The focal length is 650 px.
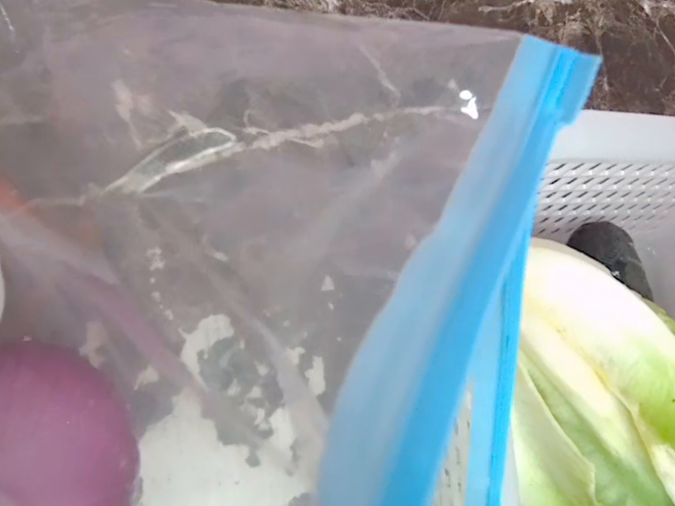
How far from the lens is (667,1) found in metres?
0.46

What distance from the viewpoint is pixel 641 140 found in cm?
26.8

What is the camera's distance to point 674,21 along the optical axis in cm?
46.0

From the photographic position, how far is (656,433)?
26.5cm

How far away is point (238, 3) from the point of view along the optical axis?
302mm

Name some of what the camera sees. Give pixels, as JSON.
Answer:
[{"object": "clear bag", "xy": [167, 133]}]
